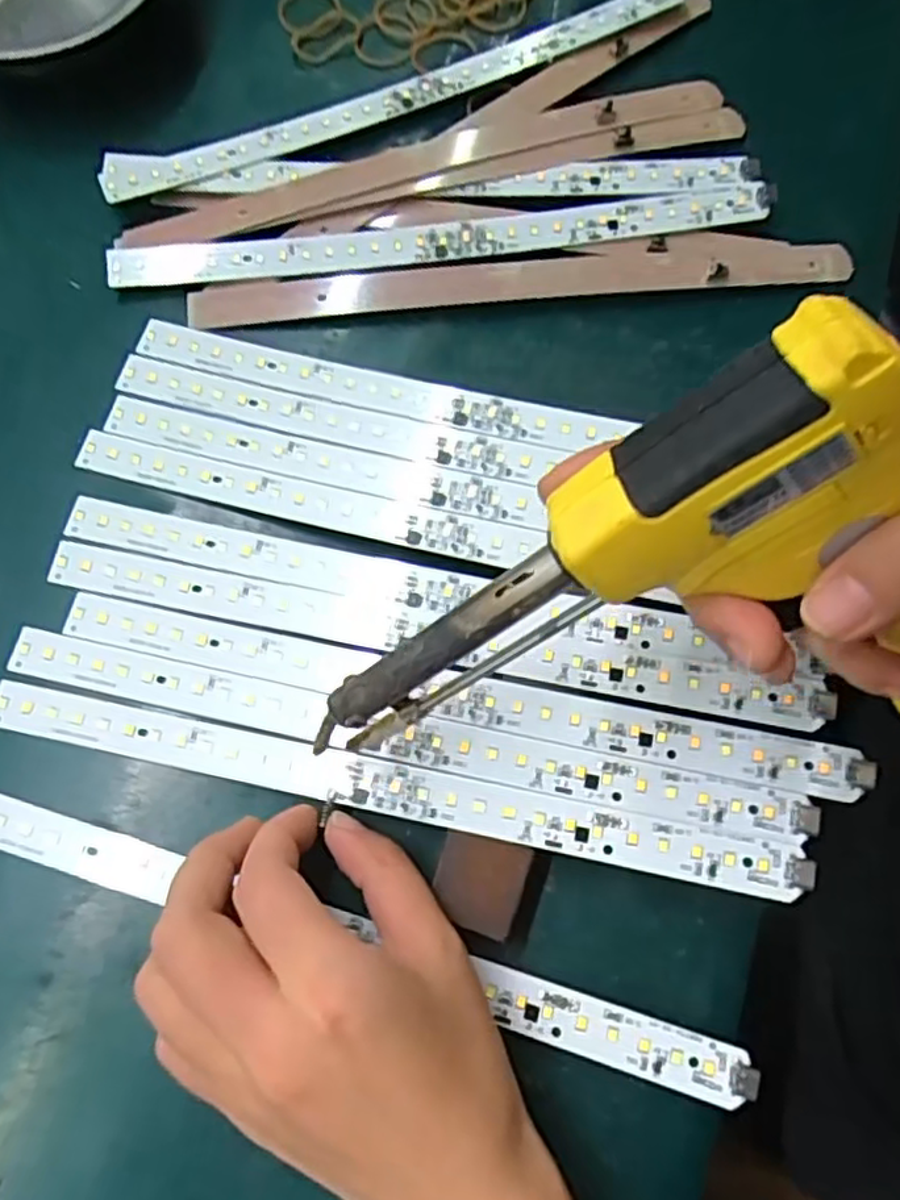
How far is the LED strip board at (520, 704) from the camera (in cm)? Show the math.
Opposite edges: (66, 622), (873, 785)
Actual size ≈ 29.0 cm
Size in the image = √((873 - 66)² + (785 - 622)²) = 823 px
Focal length ≈ 810 px
Depth = focal length · actual size / size in the image = 810 · 29.0 / 823 = 28.5 cm
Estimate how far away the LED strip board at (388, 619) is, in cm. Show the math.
Opposite edges: (58, 546), (830, 692)
Actual size ≈ 28.4 cm
Size in the image = √((830 - 58)² + (692 - 546)²) = 786 px
Depth = focal length · actual size / size in the image = 810 · 28.4 / 786 = 29.3 cm
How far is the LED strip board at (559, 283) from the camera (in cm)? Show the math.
Opposite edges: (185, 308), (849, 258)
Actual size ≈ 28.7 cm
Size in the image = √((849 - 185)² + (308 - 258)²) = 666 px
Depth = focal length · actual size / size in the image = 810 · 28.7 / 666 = 34.9 cm
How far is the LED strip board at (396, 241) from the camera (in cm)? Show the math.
Opposite edges: (106, 275), (771, 204)
Actual size ≈ 29.0 cm
Size in the image = √((771 - 106)² + (275 - 204)²) = 669 px
Depth = focal length · actual size / size in the image = 810 · 29.0 / 669 = 35.1 cm
